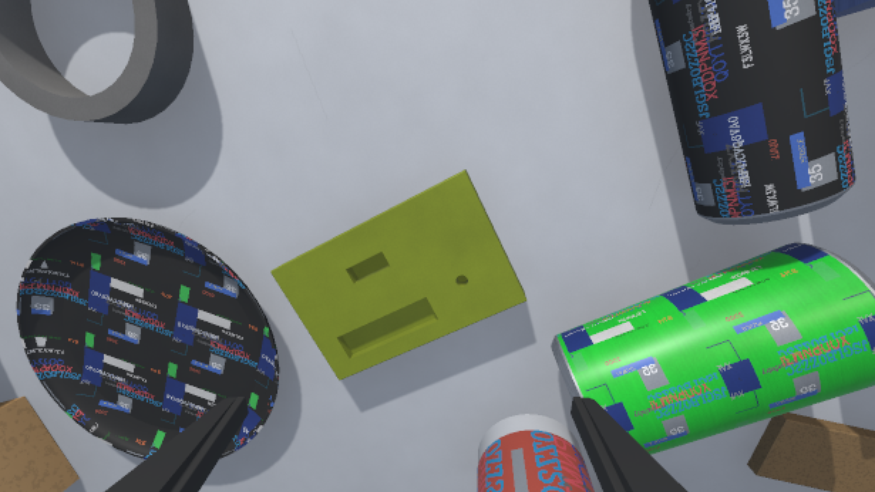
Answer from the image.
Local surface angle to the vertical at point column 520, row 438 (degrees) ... 0
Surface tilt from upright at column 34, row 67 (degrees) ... 0
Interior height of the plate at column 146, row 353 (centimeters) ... 1
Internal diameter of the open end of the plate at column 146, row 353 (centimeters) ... 16
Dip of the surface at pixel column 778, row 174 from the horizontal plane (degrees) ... 20
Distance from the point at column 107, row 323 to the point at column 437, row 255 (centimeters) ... 22
